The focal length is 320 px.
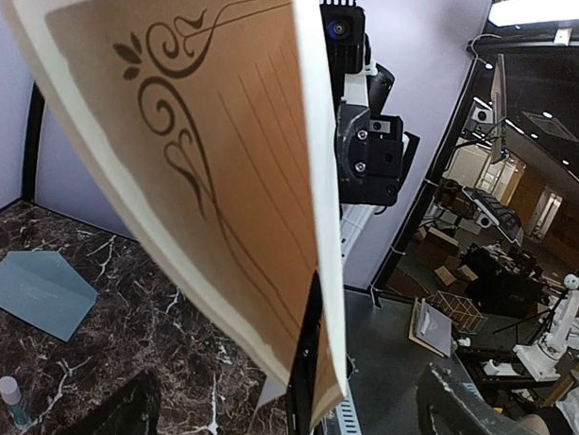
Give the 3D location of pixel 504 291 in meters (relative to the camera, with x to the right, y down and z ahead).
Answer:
(2.375, 0.813, 2.972)

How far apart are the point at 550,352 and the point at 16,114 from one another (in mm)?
1581

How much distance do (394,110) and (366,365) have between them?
569mm

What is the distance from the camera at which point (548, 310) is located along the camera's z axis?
2.992 meters

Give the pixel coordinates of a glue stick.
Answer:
(8, 395)

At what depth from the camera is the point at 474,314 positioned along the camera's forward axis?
257.7 centimetres

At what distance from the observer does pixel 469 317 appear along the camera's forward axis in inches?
101.85

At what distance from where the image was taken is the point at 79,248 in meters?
0.592

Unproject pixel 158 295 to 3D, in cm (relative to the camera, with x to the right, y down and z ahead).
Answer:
(-25.3, 15.1, 58.0)

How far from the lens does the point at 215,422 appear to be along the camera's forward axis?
1.261ft

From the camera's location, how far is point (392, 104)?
2.305 feet

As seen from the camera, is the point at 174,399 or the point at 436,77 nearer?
the point at 174,399

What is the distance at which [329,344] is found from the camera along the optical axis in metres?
0.067

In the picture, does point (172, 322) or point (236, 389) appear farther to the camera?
point (172, 322)

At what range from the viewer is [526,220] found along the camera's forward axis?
4073mm

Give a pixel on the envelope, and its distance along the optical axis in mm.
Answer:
(40,291), 433 mm

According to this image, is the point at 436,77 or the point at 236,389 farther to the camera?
the point at 436,77

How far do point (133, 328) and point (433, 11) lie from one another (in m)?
0.919

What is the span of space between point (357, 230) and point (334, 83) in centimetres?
40.1
